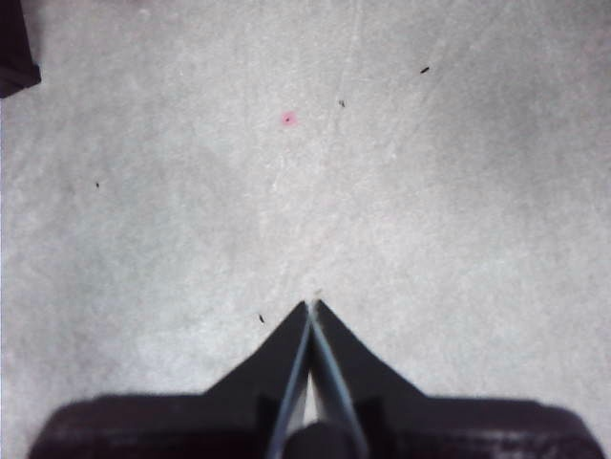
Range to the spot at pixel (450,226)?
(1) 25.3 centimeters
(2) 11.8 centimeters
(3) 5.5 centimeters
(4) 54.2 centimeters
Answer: 1
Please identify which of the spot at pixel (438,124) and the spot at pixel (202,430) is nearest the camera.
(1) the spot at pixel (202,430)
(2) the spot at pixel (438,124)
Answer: 1
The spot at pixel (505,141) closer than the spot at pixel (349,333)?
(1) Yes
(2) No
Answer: 2
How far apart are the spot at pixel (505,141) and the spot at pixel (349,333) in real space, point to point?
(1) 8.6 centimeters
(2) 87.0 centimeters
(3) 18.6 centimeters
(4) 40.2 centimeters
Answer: 3
